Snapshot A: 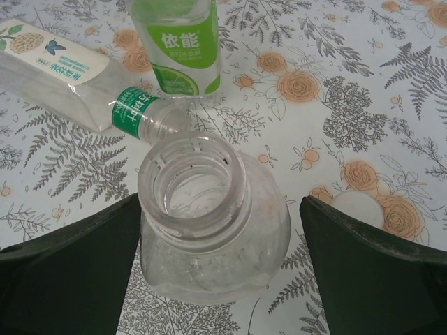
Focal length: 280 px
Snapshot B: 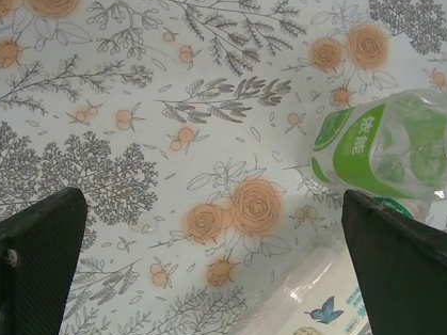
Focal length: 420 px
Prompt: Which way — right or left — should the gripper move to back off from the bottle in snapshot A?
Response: right

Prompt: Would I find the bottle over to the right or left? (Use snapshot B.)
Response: right

